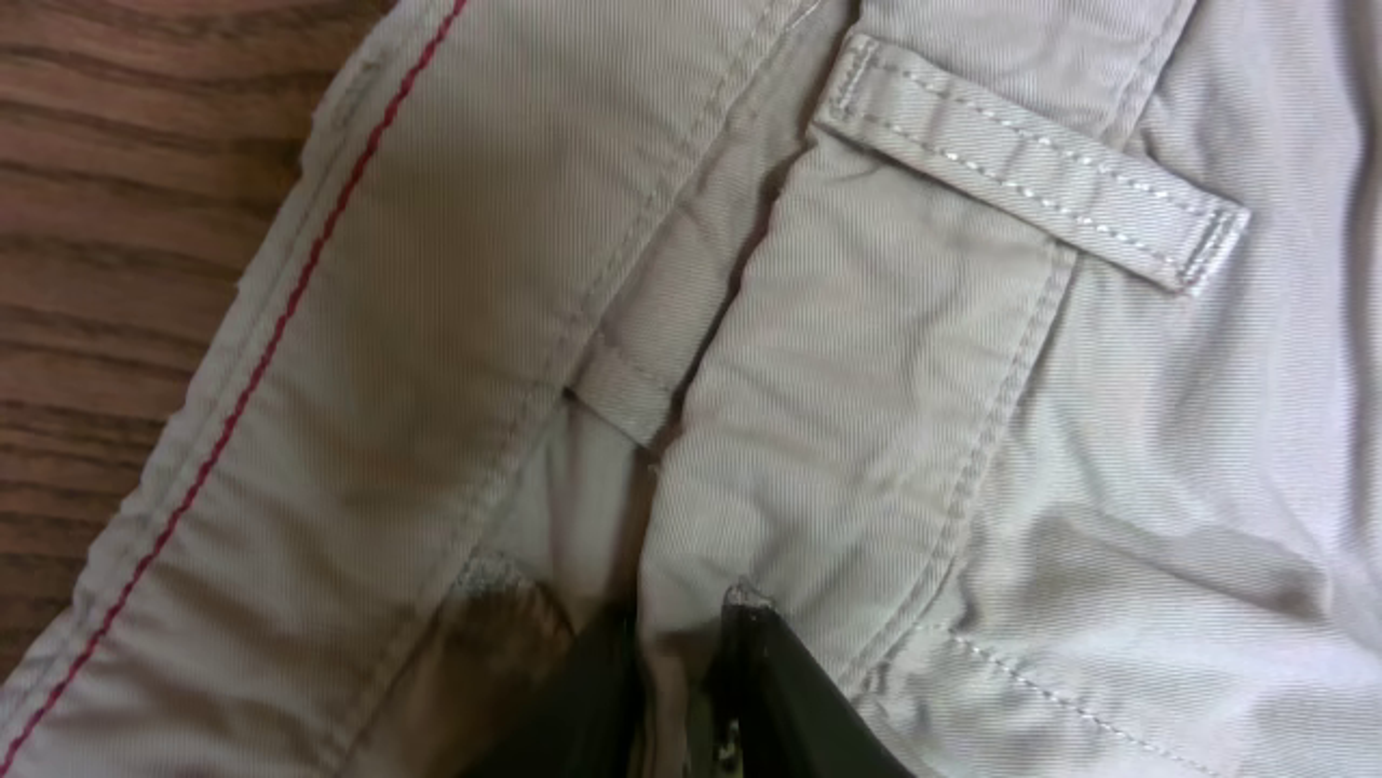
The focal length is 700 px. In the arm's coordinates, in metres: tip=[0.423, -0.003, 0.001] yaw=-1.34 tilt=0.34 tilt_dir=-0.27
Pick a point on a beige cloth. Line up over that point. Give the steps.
Beige cloth: pixel (866, 292)
Spot straight below the gripper: (686, 639)
Gap right in the image ~ 0.024 m
Gap up in the image ~ 0.047 m
Image right, in the arm's axes = (cos(yaw), sin(yaw)) = (cos(-1.34), sin(-1.34)) = (0.229, -0.973)
Image up, in the arm's axes = (-sin(yaw), cos(yaw)) = (0.973, 0.229)
Move = gap right * image right + gap up * image up = 0.024 * (0.229, -0.973) + 0.047 * (0.973, 0.229) = (0.051, -0.013) m
Target = tip + move = (0.423, -0.003) + (0.051, -0.013) = (0.474, -0.016) m
Length of the move = sqrt(0.051**2 + (-0.013)**2) = 0.053 m
Already lined up (within 0.02 m)? 0.053 >= 0.02, so no
